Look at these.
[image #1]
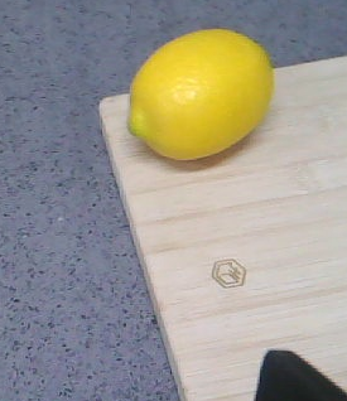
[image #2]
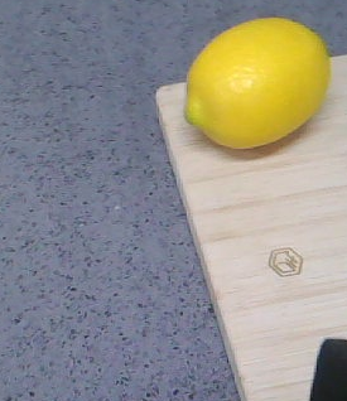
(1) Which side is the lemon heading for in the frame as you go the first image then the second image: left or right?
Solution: right
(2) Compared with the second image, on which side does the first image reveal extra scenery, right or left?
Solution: right
